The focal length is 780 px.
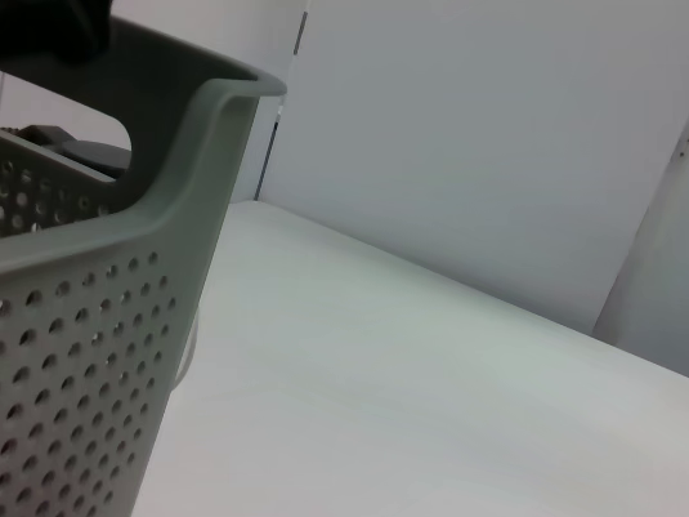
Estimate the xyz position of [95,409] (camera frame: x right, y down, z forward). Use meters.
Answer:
(-0.073, 0.045, 0.233)

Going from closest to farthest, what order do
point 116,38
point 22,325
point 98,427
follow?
point 22,325
point 98,427
point 116,38

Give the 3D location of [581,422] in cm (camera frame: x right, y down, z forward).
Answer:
(17.0, 11.8, 56.1)

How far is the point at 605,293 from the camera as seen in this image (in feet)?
2.57

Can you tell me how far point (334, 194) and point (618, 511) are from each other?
470 mm

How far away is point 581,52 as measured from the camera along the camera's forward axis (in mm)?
741

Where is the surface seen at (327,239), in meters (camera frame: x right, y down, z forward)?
(-0.017, -0.020, 0.803)

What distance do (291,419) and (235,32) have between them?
0.40 metres

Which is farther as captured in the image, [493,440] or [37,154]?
[493,440]

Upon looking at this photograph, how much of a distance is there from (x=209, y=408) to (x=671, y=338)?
1.780 ft

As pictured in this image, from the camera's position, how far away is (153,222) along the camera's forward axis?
0.676 feet

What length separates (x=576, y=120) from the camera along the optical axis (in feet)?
2.48

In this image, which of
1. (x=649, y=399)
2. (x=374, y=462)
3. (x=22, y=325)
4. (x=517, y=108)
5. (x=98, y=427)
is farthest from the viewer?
(x=517, y=108)

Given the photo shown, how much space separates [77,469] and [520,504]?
0.27 meters

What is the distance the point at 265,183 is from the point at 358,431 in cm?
45.5

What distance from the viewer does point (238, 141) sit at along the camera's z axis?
24.9cm

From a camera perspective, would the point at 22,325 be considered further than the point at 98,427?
No

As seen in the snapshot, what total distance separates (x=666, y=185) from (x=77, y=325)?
67.5 centimetres

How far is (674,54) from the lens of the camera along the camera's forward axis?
720 mm

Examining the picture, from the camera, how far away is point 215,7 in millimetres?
663

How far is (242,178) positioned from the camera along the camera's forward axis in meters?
0.82

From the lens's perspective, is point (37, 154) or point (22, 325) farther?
point (37, 154)

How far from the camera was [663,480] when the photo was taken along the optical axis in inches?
20.18
